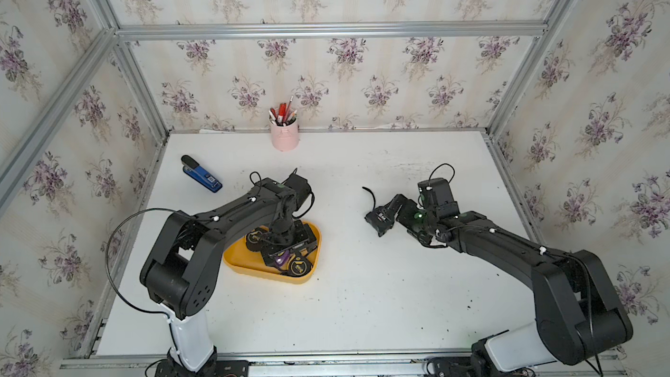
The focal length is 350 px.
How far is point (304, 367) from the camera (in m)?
0.78
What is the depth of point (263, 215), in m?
0.63
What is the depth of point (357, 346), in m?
0.80
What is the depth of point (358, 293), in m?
0.87
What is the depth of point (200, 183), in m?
1.08
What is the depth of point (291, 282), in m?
0.88
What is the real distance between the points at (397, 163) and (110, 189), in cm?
85.8
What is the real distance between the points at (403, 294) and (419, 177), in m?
0.38
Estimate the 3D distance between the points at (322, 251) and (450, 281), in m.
0.34
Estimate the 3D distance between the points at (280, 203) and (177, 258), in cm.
20.5
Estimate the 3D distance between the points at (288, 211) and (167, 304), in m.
0.27
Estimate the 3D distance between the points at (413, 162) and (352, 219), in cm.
30.1
